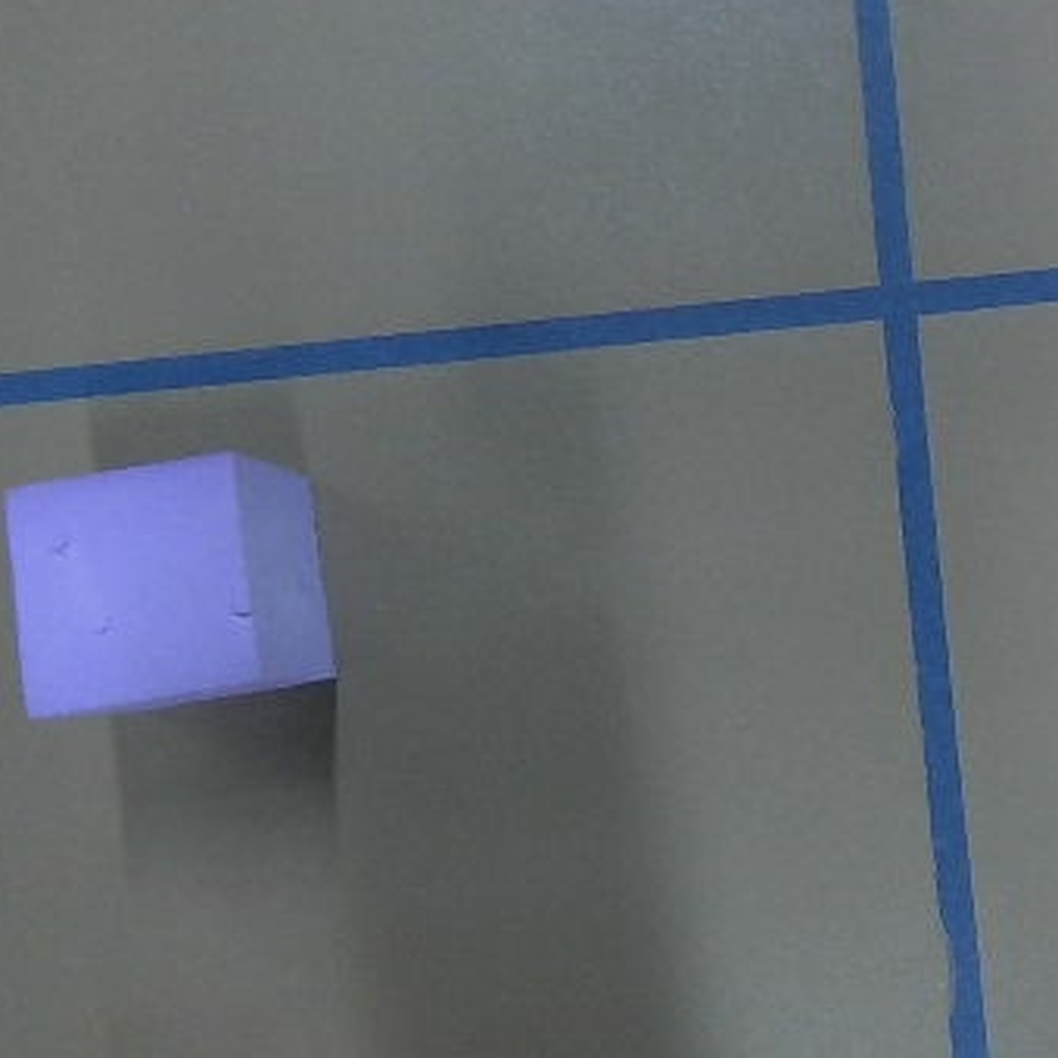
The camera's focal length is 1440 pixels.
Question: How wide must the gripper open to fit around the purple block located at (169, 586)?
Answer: 7.8cm

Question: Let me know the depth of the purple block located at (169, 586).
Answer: 36.0cm

